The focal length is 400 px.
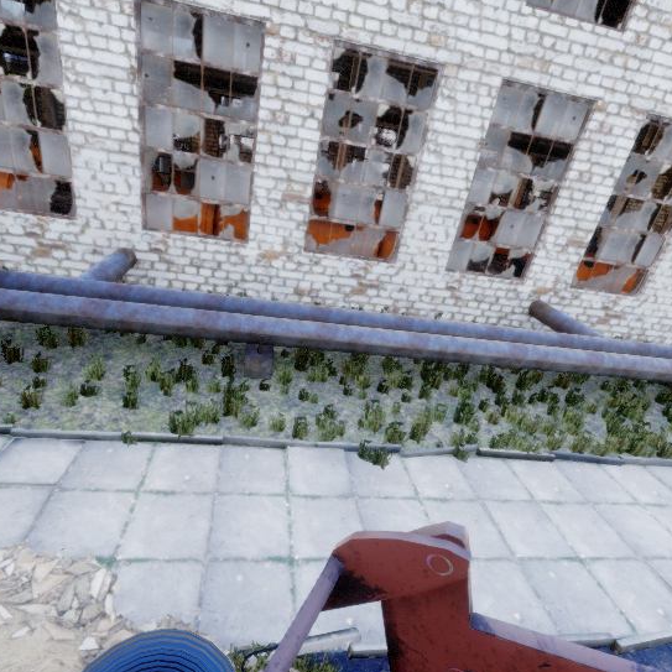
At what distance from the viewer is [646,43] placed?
36.1 feet

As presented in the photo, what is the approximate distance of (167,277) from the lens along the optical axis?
1142 cm

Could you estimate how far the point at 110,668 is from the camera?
2.69m

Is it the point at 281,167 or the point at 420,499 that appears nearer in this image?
the point at 420,499

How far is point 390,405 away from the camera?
325 inches

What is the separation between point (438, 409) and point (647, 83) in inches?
427

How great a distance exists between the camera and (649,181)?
99.9ft

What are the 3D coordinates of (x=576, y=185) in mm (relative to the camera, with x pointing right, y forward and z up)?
(7074, 12272, 4431)

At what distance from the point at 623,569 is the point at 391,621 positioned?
5.64 meters

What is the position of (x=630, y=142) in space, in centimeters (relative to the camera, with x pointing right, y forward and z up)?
(841, 1201, 550)

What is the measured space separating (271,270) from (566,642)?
36.8 ft

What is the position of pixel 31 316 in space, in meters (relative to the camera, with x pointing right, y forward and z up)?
(-5.52, 6.95, 0.34)

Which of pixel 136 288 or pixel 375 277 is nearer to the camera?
pixel 136 288

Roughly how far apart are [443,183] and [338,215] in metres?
4.52

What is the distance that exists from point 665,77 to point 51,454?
16.7 m

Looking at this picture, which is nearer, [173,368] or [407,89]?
[173,368]

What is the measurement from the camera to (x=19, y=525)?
4.31 m

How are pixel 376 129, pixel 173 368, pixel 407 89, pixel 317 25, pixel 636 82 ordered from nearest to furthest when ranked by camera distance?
pixel 173 368
pixel 317 25
pixel 636 82
pixel 407 89
pixel 376 129

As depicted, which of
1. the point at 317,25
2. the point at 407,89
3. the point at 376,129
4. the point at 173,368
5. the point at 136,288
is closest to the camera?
the point at 173,368

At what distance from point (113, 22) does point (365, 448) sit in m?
10.7

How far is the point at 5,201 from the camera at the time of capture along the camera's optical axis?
40.7 feet

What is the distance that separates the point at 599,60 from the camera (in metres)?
11.0

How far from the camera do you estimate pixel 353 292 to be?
12537mm
